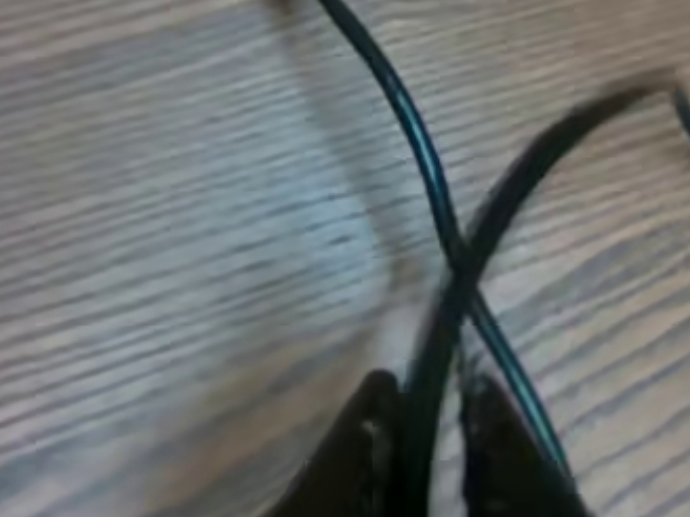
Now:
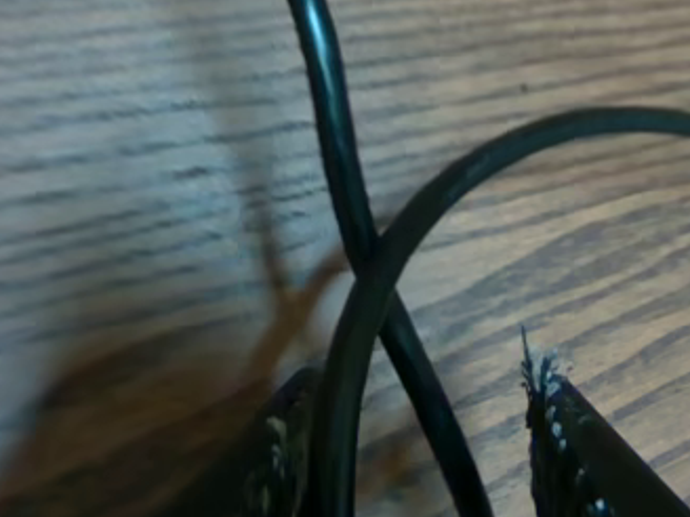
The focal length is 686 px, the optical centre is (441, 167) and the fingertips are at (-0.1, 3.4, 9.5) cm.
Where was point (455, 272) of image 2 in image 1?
[521, 287]
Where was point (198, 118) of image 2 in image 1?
[340, 204]
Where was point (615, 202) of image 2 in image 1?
[637, 224]
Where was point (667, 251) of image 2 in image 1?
[682, 255]
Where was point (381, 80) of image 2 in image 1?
[455, 161]
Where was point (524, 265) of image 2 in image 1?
[571, 277]
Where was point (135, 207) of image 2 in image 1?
[308, 266]
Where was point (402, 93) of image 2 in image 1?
[472, 167]
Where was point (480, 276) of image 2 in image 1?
[539, 288]
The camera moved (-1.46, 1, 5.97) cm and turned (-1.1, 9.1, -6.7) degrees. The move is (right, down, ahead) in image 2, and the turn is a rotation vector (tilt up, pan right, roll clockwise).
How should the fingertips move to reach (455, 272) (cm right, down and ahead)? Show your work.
Match in image 1: (521, 287)
Lens distortion: small
Without the rotation = (521, 287) rotated by (1.1, -9.1, 6.7) degrees = (398, 275)
Parallax in x = 398 − 455 = -57 px
Pixels from centre = 398 − 441 = -43 px
Depth = (focal length × move right − pixels from centre × move ahead) ÷ parallax = (686 × (-1.46) − (-43) × 5.97) ÷ (-57) = (-1001.56 − (-256.71)) ÷ (-57) = -744.85 ÷ (-57) = 13.1 cm
Right of the camera = (x − centre x) × depth ÷ focal length = (455 − 441) × 13.1 ÷ 686 = 0.3 cm
Down from the camera = (y − centre y) × depth ÷ focal length = (272 − 167) × 13.1 ÷ 686 = 2.0 cm
From the fingertips = (right, down, depth) − fingertips = (0.3, 2.0, 13.1) − (-0.1, 3.4, 9.5) = (0.4, -1.4, 3.6) cm
Would closing now pinch that exact spot? no
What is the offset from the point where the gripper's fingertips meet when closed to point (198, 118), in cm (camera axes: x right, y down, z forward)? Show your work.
Match in image 1: (340, 204)
Lens distortion: small
Without the rotation = (340, 204) rotated by (1.1, -9.1, 6.7) degrees = (222, 173)
Parallax in y = 173 − 118 = 55 px
Pixels from centre = 173 − 167 = 6 px
Depth = (focal length × move down − pixels from centre × move ahead) ÷ parallax = (686 × 1 − 6 × 5.97) ÷ 55 = (686 − 35.82) ÷ 55 = 650.18 ÷ 55 = 11.8 cm
Right of the camera = (x − centre x) × depth ÷ focal length = (198 − 441) × 11.8 ÷ 686 = -4.2 cm
Down from the camera = (y − centre y) × depth ÷ focal length = (118 − 167) × 11.8 ÷ 686 = -0.8 cm
From the fingertips = (right, down, depth) − fingertips = (-4.2, -0.8, 11.8) − (-0.1, 3.4, 9.5) = (-4.1, -4.2, 2.3) cm
Would closing now pinch that exact spot? no
